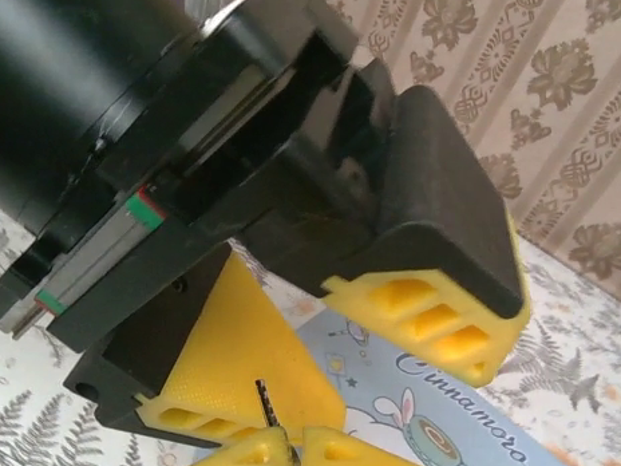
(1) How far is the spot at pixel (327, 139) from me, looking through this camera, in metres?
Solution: ~0.077 metres.
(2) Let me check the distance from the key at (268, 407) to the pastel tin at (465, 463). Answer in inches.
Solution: ~6.4 inches.
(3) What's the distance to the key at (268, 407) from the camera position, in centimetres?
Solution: ~13.3 centimetres.
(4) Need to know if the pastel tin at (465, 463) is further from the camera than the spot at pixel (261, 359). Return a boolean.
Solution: True
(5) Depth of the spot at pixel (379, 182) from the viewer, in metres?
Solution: ~0.092 metres.
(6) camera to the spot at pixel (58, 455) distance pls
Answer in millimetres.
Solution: ~265 millimetres.
